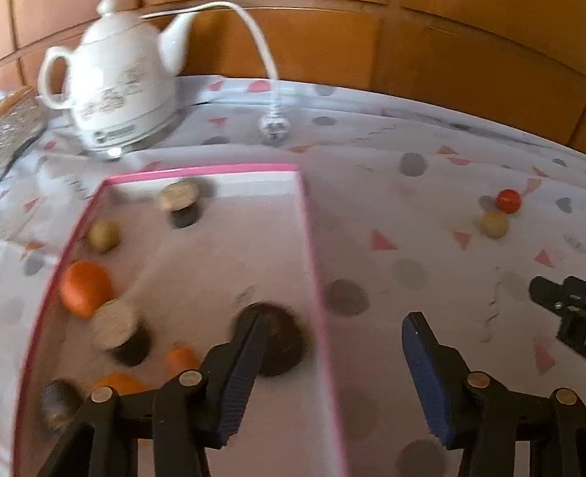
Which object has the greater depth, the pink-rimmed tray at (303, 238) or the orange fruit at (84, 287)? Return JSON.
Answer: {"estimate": "pink-rimmed tray"}
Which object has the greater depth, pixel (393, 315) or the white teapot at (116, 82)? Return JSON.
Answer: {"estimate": "white teapot at (116, 82)"}
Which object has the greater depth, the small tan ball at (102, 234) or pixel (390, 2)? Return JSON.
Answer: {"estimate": "pixel (390, 2)"}
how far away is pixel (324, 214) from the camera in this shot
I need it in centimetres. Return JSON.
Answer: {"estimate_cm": 26.4}
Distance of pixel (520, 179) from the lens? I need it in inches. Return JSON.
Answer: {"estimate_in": 11.6}
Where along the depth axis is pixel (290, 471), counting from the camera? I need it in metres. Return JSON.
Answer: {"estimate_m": 0.129}
